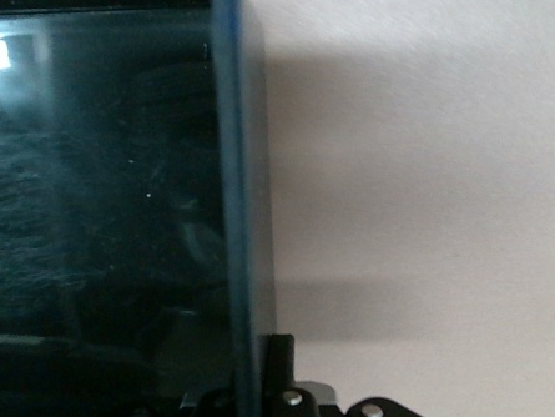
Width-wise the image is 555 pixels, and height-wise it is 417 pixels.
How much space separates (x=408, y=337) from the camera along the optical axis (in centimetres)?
19.3

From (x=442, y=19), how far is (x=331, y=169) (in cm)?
6.4

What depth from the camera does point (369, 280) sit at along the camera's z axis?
18.7 cm

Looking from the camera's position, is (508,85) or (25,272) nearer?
(508,85)

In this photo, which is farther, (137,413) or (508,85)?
(508,85)

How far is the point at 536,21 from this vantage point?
0.15m

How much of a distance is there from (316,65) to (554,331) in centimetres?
14.0

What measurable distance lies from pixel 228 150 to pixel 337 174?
0.09m

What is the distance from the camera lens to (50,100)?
0.18m

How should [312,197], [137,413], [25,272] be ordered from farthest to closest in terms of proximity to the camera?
[25,272] > [312,197] > [137,413]

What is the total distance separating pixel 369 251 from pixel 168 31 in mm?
110

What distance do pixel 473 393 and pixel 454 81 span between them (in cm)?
12.8

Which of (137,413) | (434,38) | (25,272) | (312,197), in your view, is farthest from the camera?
(25,272)

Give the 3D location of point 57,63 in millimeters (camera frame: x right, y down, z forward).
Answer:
(-82, -54, 181)

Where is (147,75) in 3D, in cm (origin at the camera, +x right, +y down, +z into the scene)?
(-4.8, -4.9, 17.9)

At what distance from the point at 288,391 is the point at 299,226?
2.87 inches

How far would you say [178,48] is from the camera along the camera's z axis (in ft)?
0.58

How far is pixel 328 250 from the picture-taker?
185mm

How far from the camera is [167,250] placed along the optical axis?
0.651ft

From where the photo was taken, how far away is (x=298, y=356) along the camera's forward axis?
0.20 m

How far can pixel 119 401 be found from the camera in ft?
0.71

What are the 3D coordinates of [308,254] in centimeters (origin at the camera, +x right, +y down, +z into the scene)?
(1.2, 1.7, 18.7)

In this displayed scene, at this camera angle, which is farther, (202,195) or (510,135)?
(202,195)
